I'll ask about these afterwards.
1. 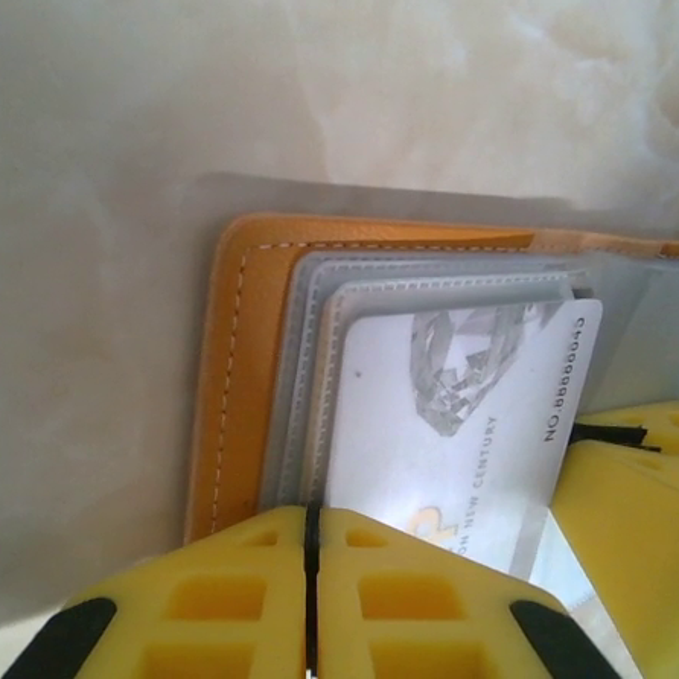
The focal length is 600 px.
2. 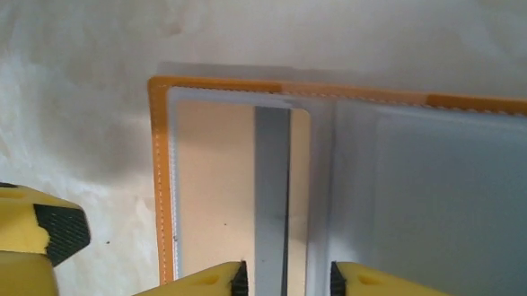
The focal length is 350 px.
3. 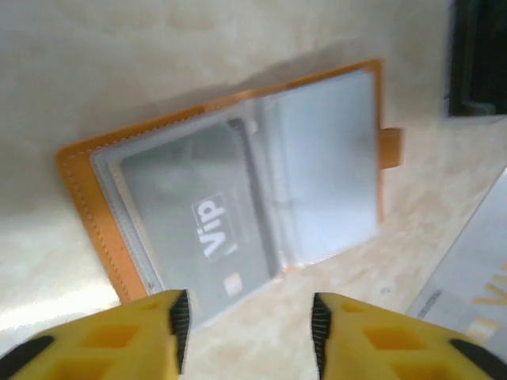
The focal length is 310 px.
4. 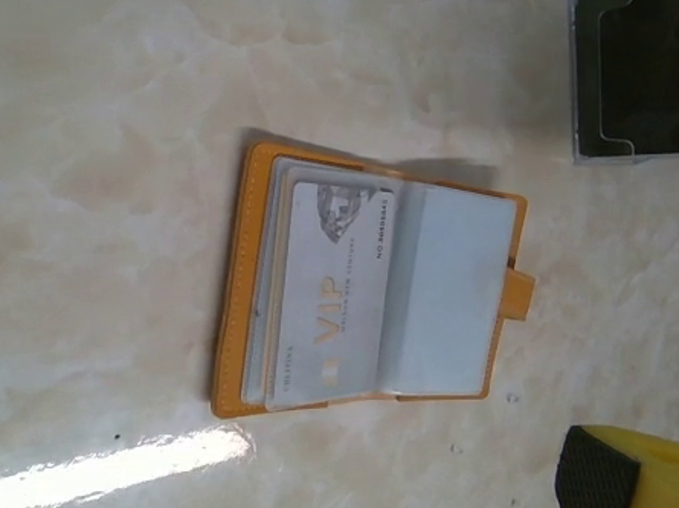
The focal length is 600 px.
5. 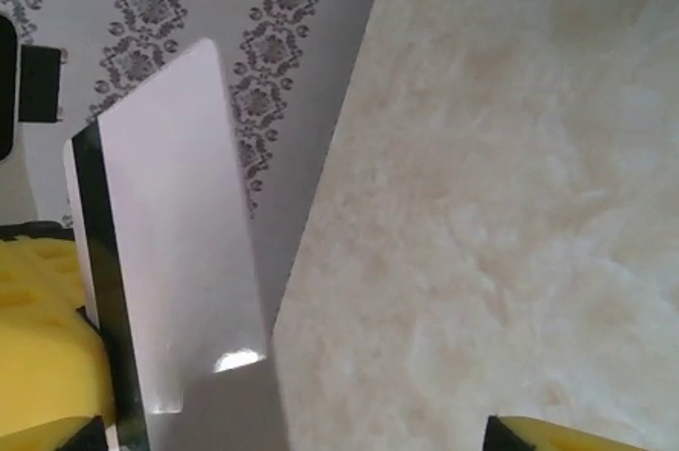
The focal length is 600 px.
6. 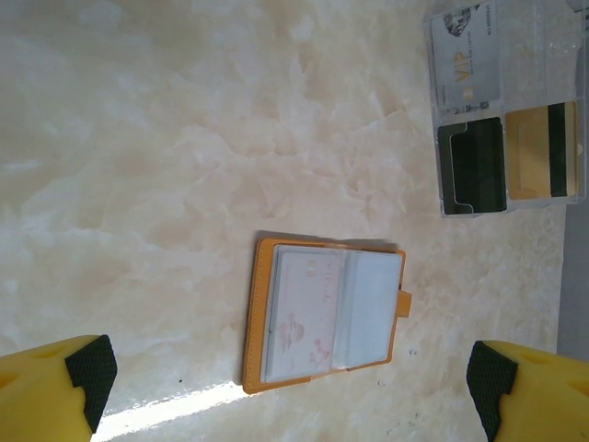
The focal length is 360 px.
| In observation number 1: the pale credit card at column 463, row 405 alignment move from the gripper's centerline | 2.5 cm to the right and 1.5 cm up |
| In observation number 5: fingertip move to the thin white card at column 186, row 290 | 1.6 cm to the left, 2.7 cm up and 0.3 cm forward |
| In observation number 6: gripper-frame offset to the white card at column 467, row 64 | 16.6 cm to the right, 5.8 cm up and 30.1 cm forward |
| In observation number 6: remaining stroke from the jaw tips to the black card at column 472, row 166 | 27.5 cm |
